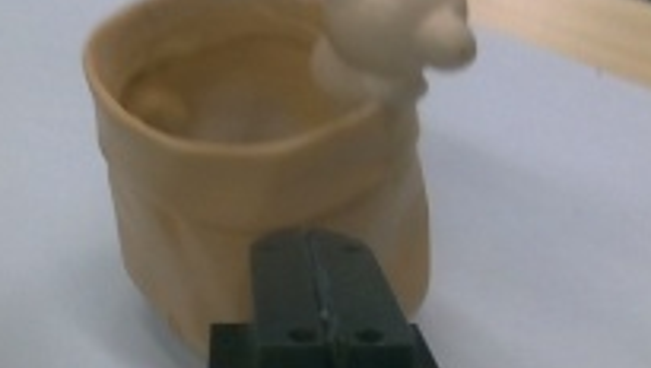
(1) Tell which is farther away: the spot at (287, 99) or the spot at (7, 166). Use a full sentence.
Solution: Of the spot at (287, 99) and the spot at (7, 166), the one sitting further away is the spot at (7, 166).
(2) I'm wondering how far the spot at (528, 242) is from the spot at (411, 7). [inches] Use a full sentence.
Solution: Going straight from the spot at (411, 7) to the spot at (528, 242) covers 4.4 inches.
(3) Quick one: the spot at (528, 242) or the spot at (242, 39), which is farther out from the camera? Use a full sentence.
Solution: Given the spot at (242, 39) and the spot at (528, 242), the farther one from the lens is the spot at (528, 242).
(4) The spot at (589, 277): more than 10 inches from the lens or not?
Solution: No
